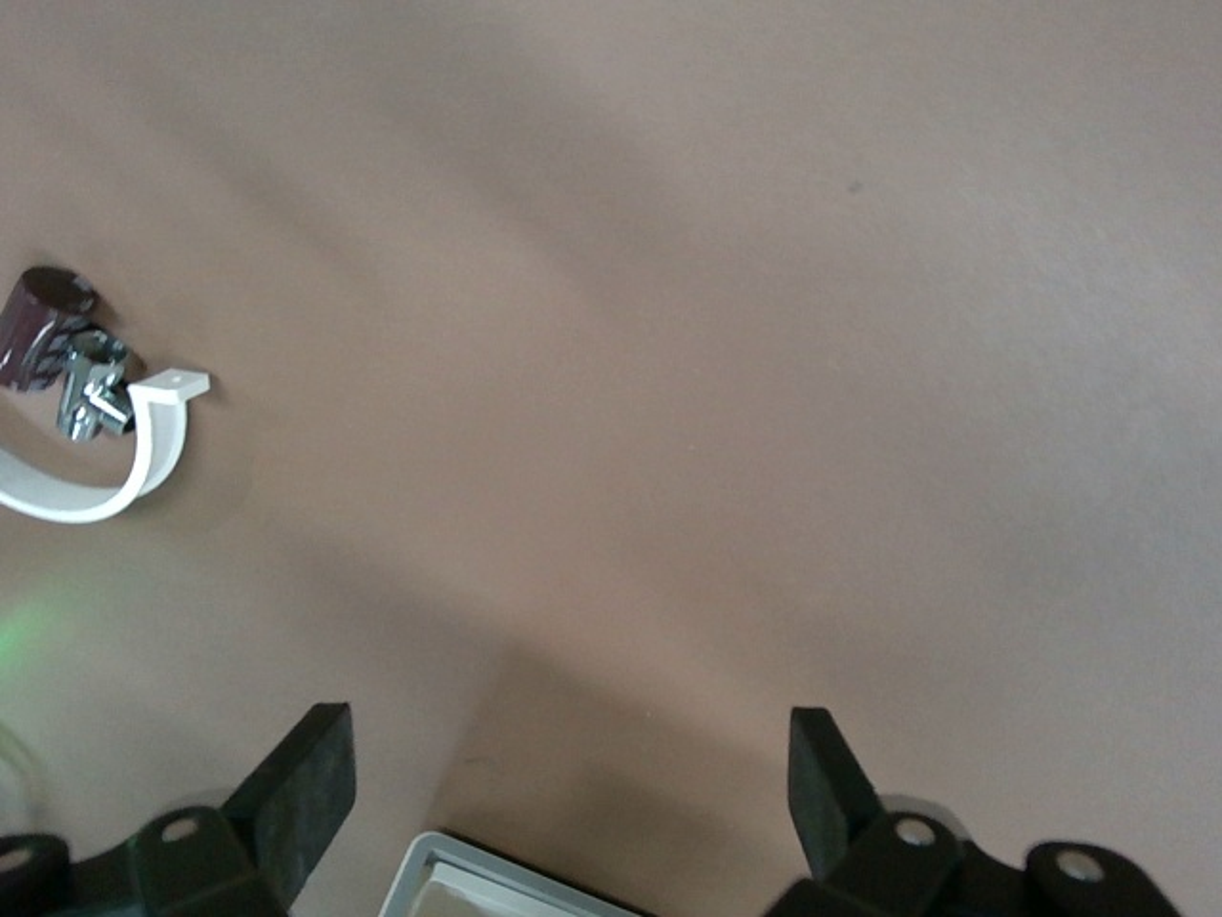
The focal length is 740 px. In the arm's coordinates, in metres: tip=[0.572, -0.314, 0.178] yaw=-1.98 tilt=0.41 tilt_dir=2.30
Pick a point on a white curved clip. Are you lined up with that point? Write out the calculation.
White curved clip: at (48, 497)
Where the gripper would land: (665, 425)
Error right in the picture ≈ -0.337 m
Error up in the picture ≈ -0.057 m
Picture right, in the arm's axes = (cos(yaw), sin(yaw)) = (cos(-1.98), sin(-1.98)) = (-0.398, -0.917)
Picture up, in the arm's axes = (-sin(yaw), cos(yaw)) = (0.917, -0.398)
Move = error right × picture right + error up × picture up = -0.337 × (-0.398, -0.917) + (-0.057) × (0.917, -0.398) = (0.082, 0.332) m
Goal = tip + move = (0.572, -0.314) + (0.082, 0.332) = (0.654, 0.018) m
Length of the move = √(0.082² + 0.332²) = 0.342 m
Lined up (within 0.02 m)? 0.342 ≥ 0.02, so no
